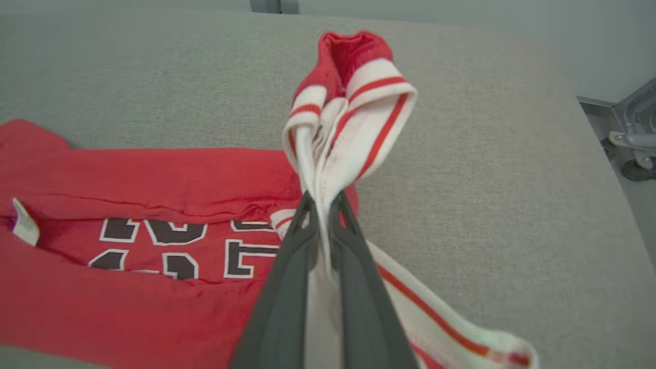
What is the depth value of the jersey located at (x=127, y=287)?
159 mm, roughly.
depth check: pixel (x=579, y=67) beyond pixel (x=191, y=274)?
yes
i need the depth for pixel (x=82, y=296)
About 154 mm.
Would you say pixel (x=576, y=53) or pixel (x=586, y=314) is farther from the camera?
Pixel (x=576, y=53) is more distant.
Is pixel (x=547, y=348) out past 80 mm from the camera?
yes
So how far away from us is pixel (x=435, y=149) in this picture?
Estimated at 226 mm.
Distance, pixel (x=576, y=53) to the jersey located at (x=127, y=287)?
The distance is about 912 mm.
